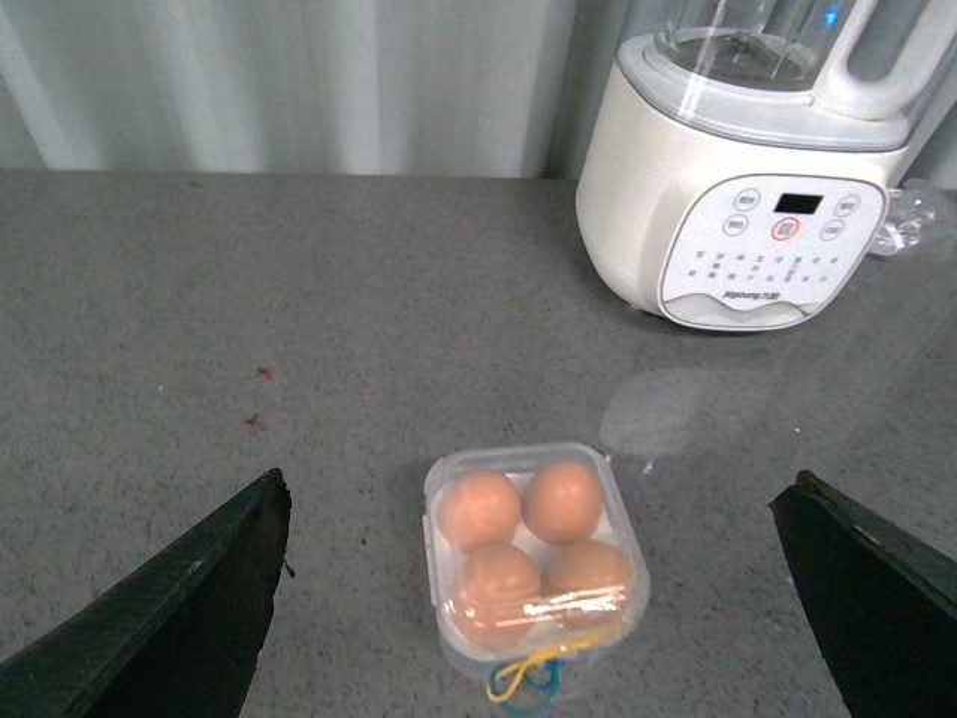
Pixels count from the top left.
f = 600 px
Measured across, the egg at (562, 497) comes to 0.04 metres.
